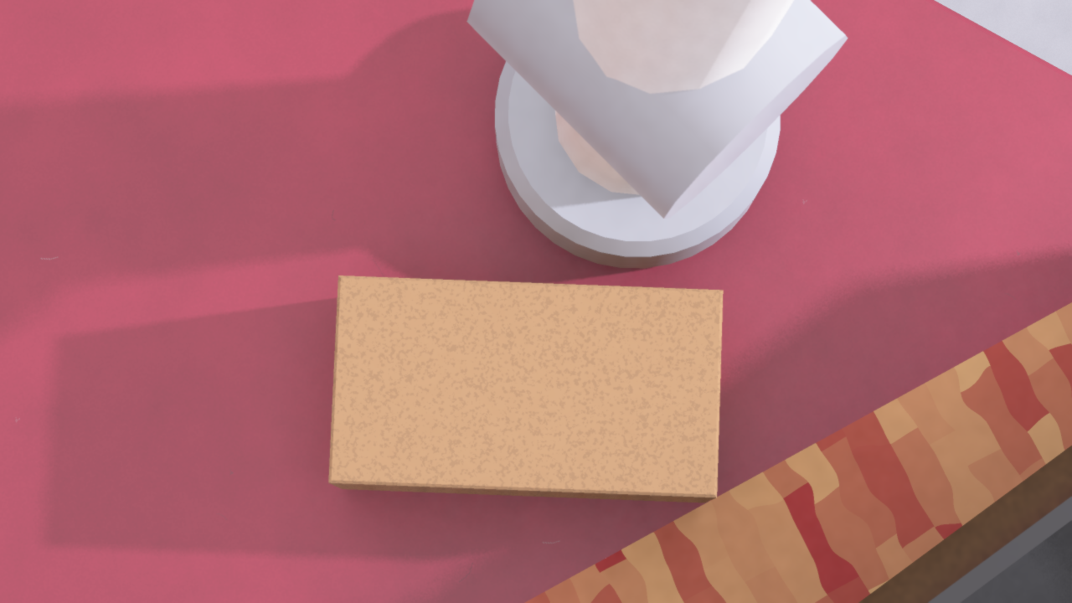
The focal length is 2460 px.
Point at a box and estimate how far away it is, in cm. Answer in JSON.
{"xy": [526, 389], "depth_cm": 69.6}
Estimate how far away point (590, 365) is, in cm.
69.7
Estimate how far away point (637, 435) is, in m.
0.694
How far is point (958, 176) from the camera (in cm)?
75.4
